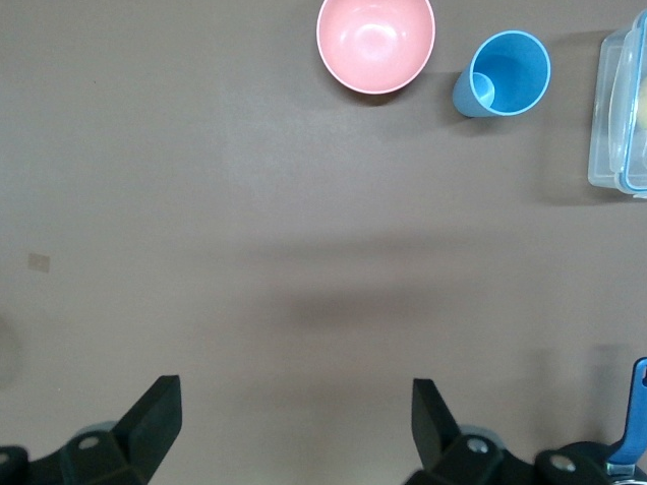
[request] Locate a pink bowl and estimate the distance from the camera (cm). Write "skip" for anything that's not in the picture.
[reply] (374, 40), 48.8 centimetres
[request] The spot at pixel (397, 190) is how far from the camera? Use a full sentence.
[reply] The distance between the lens and the spot at pixel (397, 190) is 52.9 centimetres.
